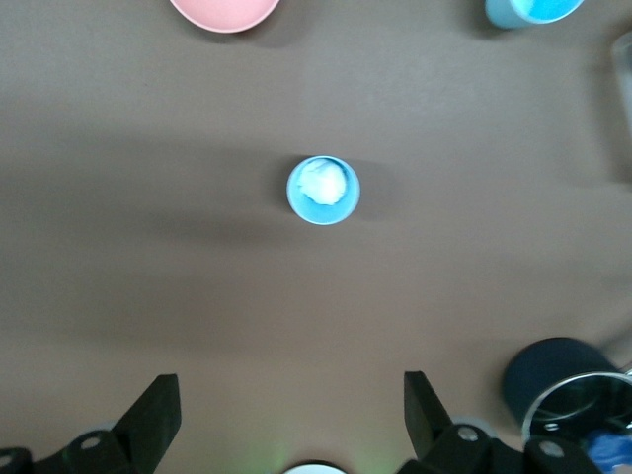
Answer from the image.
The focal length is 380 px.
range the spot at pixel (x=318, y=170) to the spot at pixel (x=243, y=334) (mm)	274
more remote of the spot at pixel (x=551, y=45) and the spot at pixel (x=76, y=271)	spot at pixel (x=76, y=271)
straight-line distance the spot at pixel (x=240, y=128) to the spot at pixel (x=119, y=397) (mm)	477
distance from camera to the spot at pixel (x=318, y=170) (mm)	466
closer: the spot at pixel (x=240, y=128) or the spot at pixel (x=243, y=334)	spot at pixel (x=240, y=128)
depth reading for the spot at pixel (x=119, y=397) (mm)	616
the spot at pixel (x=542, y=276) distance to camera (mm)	529
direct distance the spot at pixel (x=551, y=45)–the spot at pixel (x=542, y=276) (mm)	294
